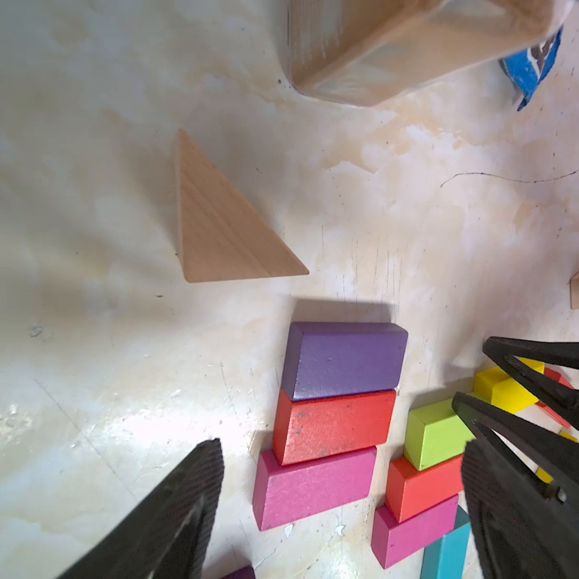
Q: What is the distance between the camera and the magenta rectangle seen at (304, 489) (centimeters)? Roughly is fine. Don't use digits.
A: fifteen centimetres
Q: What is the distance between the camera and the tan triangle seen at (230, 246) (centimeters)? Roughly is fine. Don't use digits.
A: ten centimetres
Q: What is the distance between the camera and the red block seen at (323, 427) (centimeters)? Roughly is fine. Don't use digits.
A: fifteen centimetres
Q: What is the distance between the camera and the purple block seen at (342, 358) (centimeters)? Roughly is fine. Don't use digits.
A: fifteen centimetres
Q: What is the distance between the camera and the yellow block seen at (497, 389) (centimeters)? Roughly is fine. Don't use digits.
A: twenty-two centimetres
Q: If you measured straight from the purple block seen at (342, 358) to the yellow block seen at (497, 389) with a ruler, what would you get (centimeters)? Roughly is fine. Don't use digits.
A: fourteen centimetres
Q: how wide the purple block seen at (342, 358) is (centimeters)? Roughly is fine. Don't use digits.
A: three centimetres
